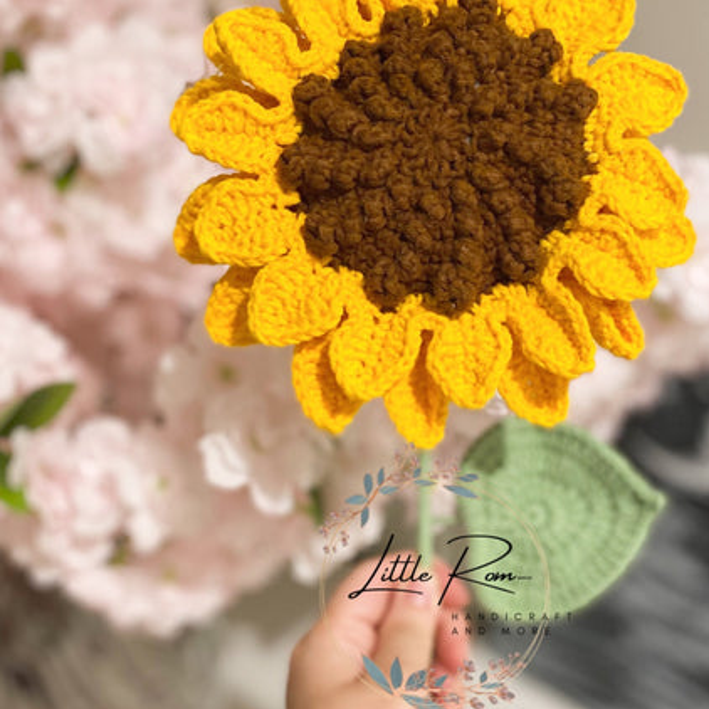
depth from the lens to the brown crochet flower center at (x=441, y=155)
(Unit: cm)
42.6 centimetres
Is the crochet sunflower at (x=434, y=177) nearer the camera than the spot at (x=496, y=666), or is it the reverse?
the crochet sunflower at (x=434, y=177)
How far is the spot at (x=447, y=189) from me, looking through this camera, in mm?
427 millimetres
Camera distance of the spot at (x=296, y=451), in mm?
547 millimetres
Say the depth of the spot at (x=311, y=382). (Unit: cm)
44.5 centimetres
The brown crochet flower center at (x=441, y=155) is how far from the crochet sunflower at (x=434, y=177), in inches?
0.3 inches
